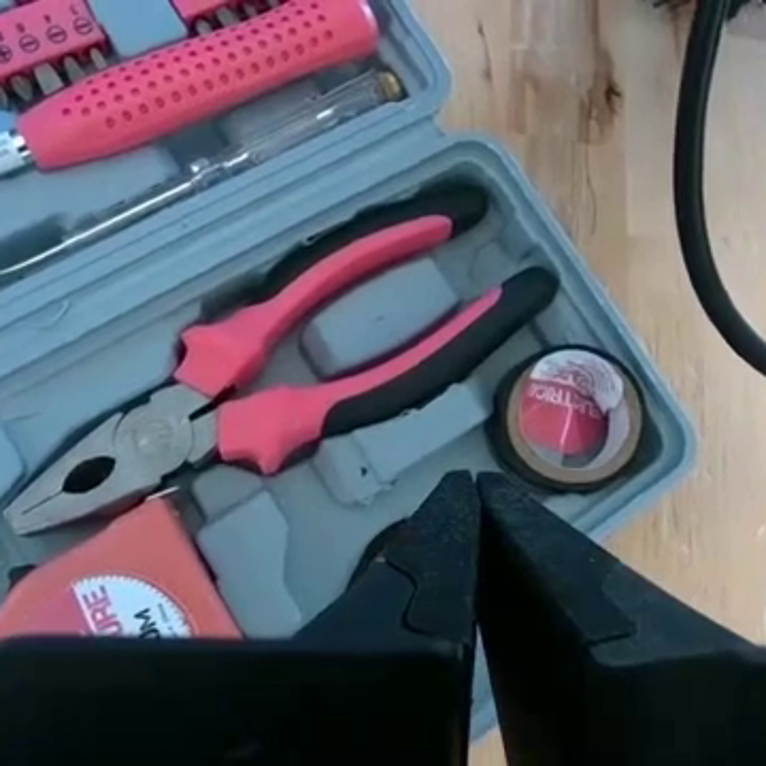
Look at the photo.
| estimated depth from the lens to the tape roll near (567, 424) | 20.1 cm |
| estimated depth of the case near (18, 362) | 17.4 cm |
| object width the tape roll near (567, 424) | 4.3 cm |
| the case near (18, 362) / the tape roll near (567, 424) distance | 14.9 cm |
